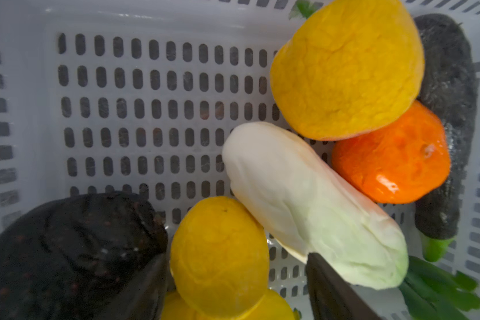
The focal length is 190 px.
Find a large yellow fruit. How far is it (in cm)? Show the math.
Position in the image: (345, 64)
Edges: (314, 12), (384, 126)
Size in the image = √((384 - 314)² + (126 - 12)²) = 134 px
Actual size ≈ 5.3 cm
Distance from the camera = focal length × actual size / size in the image = 190 × 5.3 / 134 = 7.5 cm
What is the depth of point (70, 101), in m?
0.108
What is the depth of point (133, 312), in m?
0.064
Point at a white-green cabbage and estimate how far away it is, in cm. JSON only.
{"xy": [312, 201], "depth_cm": 8.9}
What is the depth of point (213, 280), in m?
0.081
